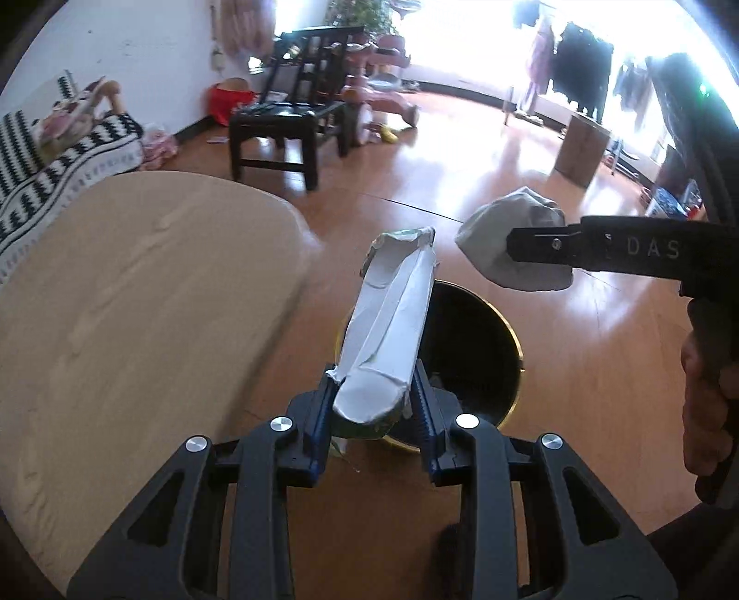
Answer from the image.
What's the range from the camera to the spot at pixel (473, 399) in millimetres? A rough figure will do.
From where the picture was taken, the spot at pixel (473, 399) is about 453 mm away.
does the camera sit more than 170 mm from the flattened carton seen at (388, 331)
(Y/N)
N
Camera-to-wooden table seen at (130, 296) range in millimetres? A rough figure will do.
By my estimate, the wooden table seen at (130, 296) is 145 mm from the camera.
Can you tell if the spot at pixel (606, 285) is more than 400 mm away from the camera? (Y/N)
Y
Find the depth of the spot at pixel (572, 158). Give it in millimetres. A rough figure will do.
In camera coordinates, the spot at pixel (572, 158) has a depth of 1246 mm.
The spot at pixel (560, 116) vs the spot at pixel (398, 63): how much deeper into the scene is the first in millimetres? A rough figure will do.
Seen from the camera, the spot at pixel (560, 116) lies further off than the spot at pixel (398, 63) by about 887 mm.
